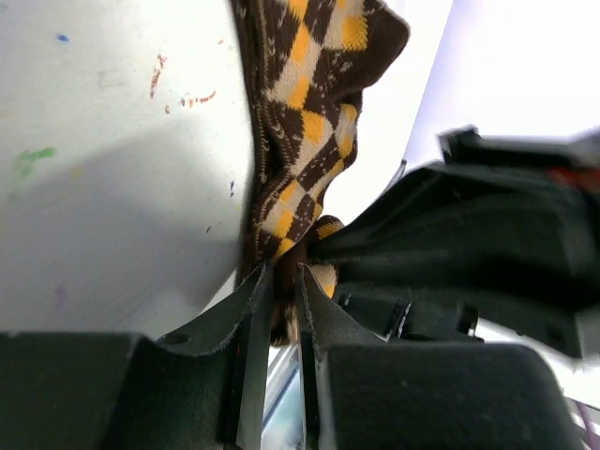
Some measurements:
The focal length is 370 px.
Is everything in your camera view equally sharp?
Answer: No, the dark robotic part on the right is blurred, while the patterned material near the middle is clearer.
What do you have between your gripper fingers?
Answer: a brown, yellow and beige checkered cloth
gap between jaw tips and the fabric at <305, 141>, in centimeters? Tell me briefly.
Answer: Estimated at 5.2 cm.
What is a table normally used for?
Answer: putting things on or working at
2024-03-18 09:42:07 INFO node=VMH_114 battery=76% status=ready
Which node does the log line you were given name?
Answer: VMH_114
